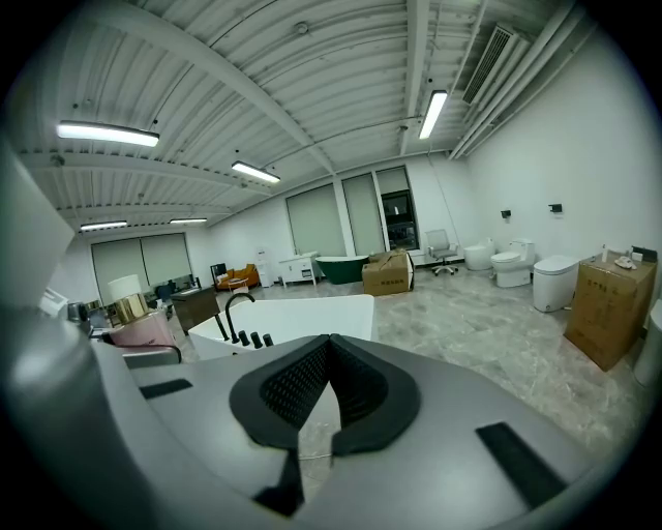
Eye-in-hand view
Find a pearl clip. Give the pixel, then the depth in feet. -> No pearl clip in view, so I can't say.
Find any tub and give the pixel. -> (300, 316)
please estimate depth for the point at (314, 243)
In feet, please. -> around 14.5 ft
